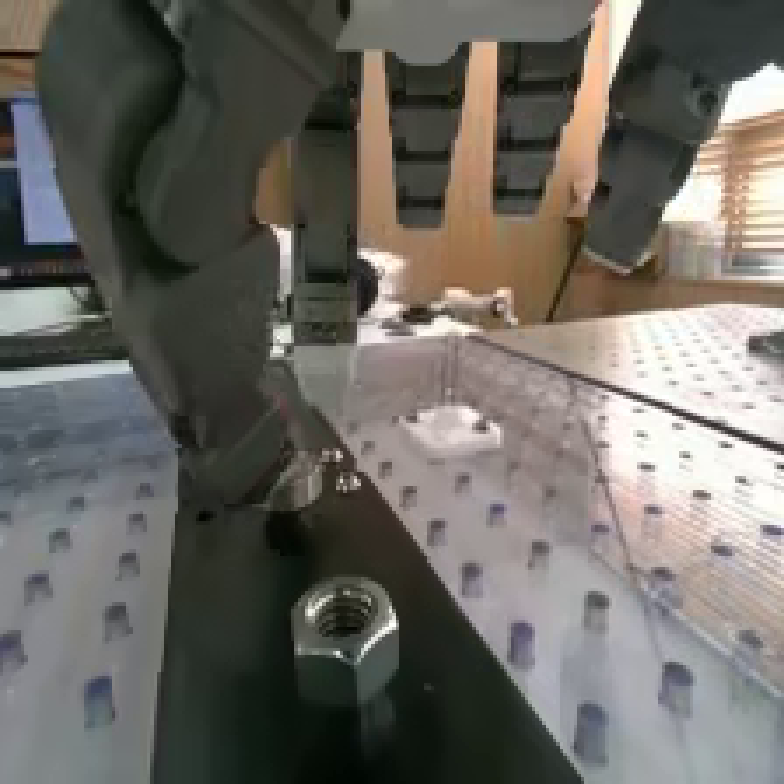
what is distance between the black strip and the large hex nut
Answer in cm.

Approx. 2.5 centimetres.

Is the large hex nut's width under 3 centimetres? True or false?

True.

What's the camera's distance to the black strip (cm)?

Approx. 9.3 centimetres.

